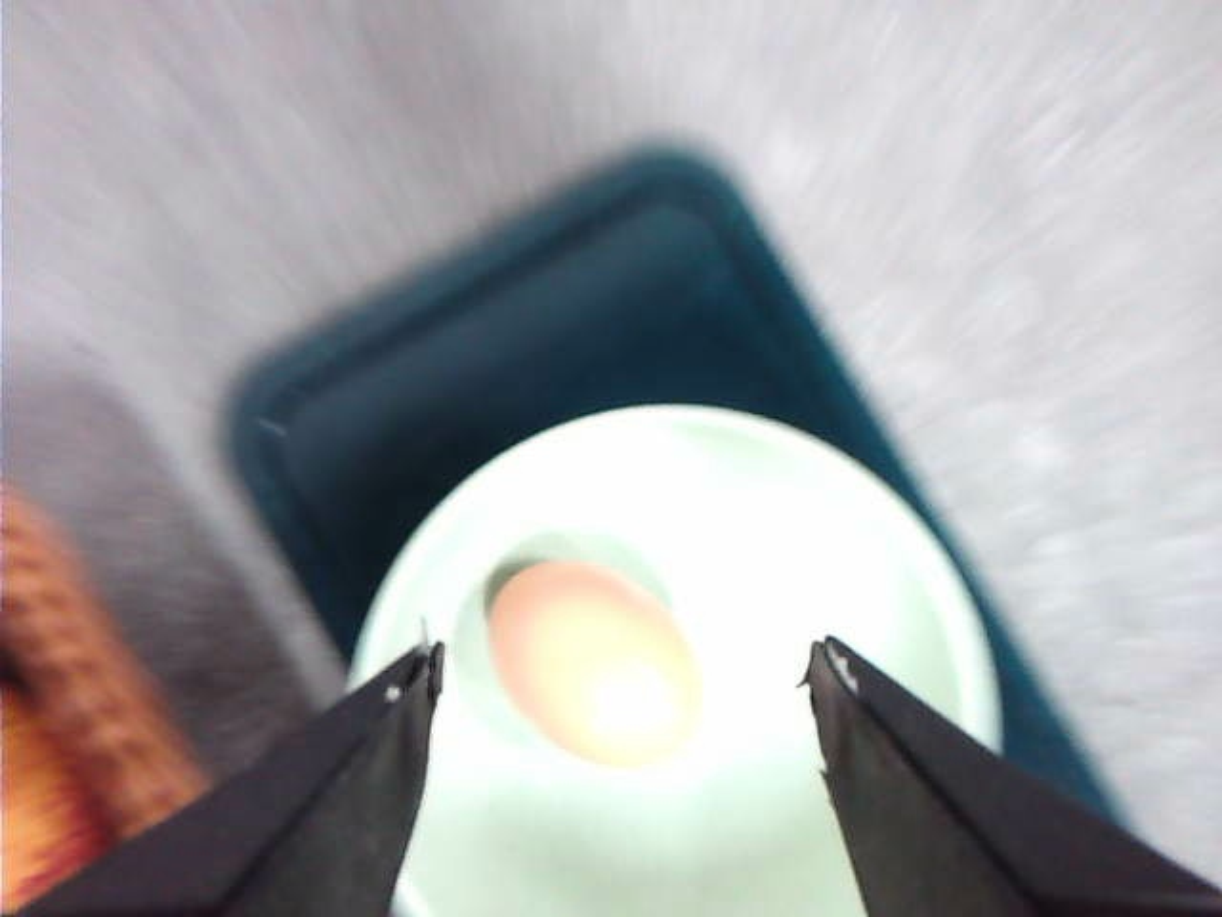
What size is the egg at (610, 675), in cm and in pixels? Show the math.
Physical size ~ 6.7 cm
Edges: (511, 576), (680, 745)
Apparent size = sqrt((680 - 511)**2 + (745 - 576)**2) = 239 px
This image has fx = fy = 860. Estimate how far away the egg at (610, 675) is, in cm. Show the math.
Depth = focal length * physical size / apparent size = 860 * 6.7 / 239 = 24.1 cm
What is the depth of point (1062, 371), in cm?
26.2
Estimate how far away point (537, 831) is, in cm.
23.1
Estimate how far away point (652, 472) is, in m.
0.213
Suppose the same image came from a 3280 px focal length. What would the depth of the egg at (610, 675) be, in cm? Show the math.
Depth = focal length * physical size / apparent size = 3280 * 6.7 / 239 = 91.9 cm
